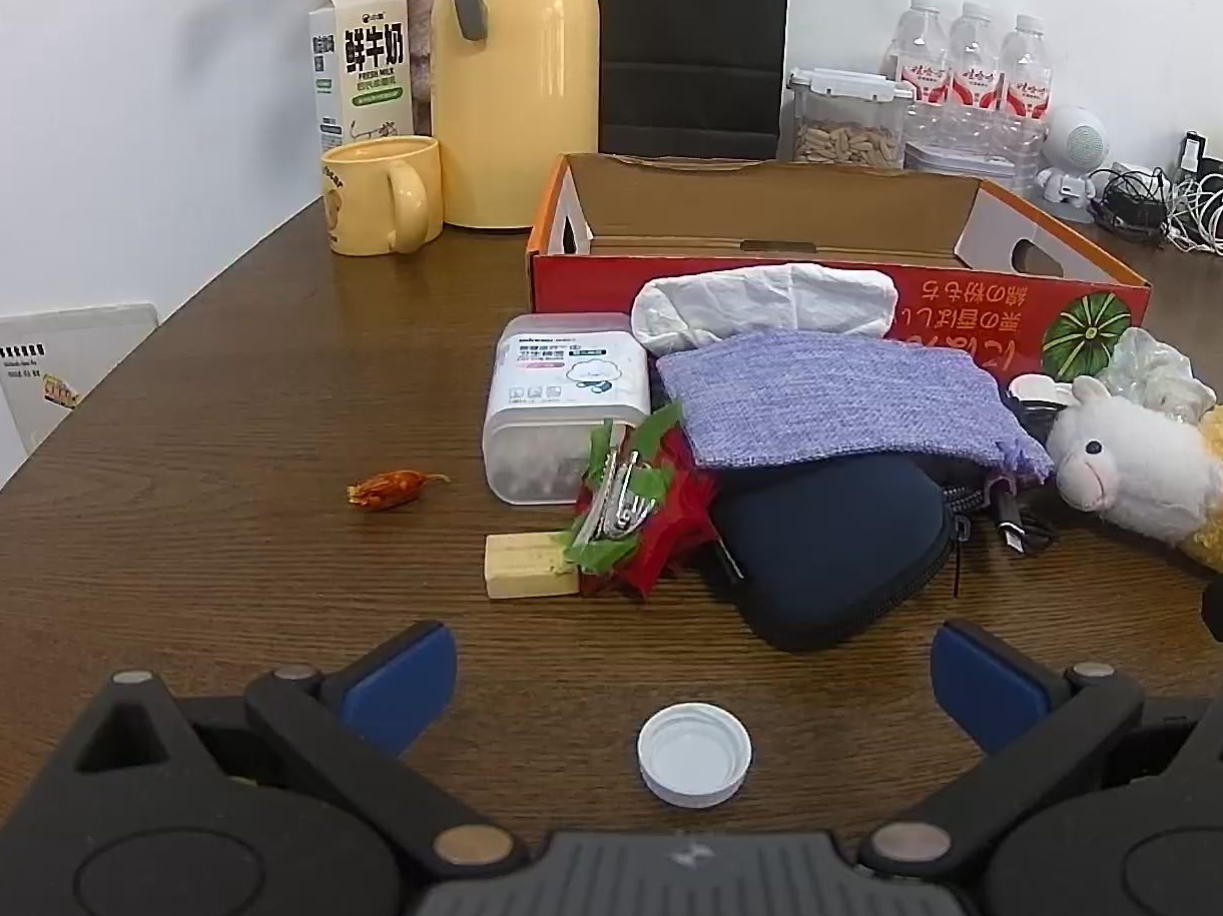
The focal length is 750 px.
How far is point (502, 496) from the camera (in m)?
0.277
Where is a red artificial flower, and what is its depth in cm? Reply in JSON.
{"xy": [651, 516], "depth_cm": 23.3}
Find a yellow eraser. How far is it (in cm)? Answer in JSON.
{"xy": [526, 566], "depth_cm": 23.9}
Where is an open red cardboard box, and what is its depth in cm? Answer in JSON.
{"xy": [992, 295], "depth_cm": 34.2}
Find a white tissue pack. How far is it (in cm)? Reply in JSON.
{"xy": [761, 305], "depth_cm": 30.9}
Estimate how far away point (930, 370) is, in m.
0.300
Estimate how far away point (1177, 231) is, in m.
0.746
